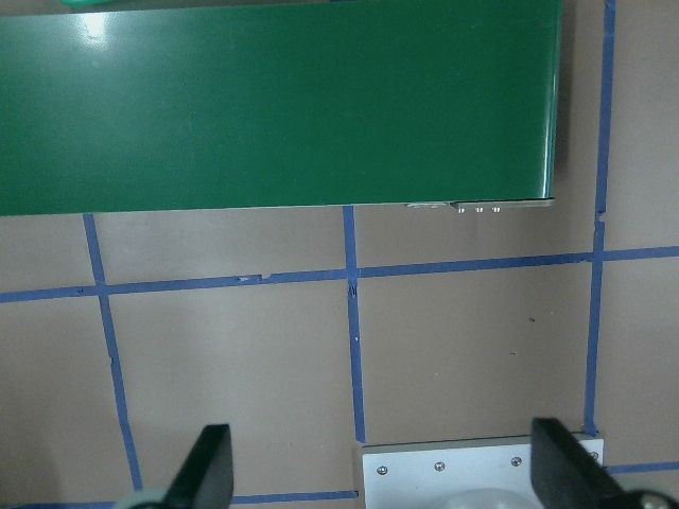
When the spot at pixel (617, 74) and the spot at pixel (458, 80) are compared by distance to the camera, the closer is the spot at pixel (458, 80).
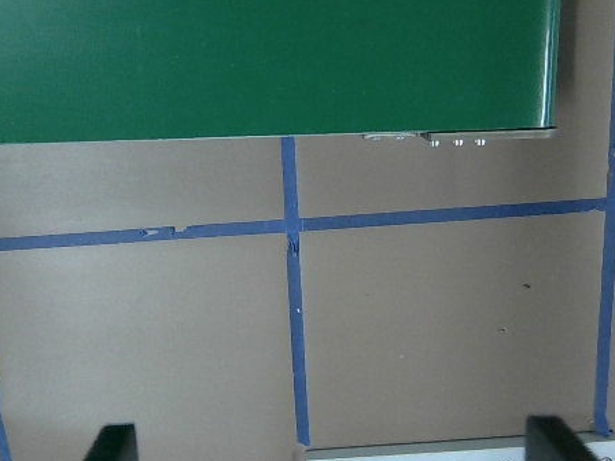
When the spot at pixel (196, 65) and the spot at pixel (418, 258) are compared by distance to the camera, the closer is the spot at pixel (196, 65).
